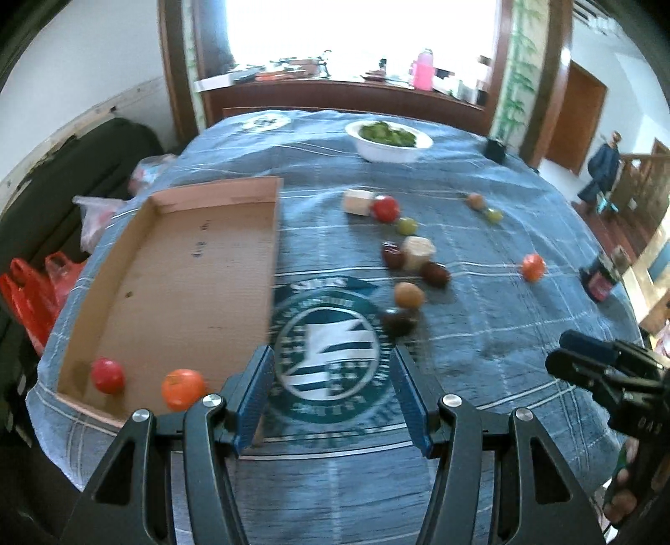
Input: how far between the shallow cardboard box at x=189, y=268 and the orange fruit at x=182, y=388
[cm] Answer in JSON.
Output: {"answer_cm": 14.3}
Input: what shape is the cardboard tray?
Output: it's a shallow rectangle with low sides.
Input: Which is closest to the camera between the shallow cardboard box at x=189, y=268 and the orange fruit at x=182, y=388? Answer in JSON.
Output: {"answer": "orange fruit"}
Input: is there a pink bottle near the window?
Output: yes, there is
Input: What's the range from the camera to the point at x=194, y=347, in cm? Answer in JSON.
Output: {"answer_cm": 19.0}
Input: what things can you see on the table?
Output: a cardboard tray, a white bowl of greens, various fruit-like items, pale blocks and a small dark jar
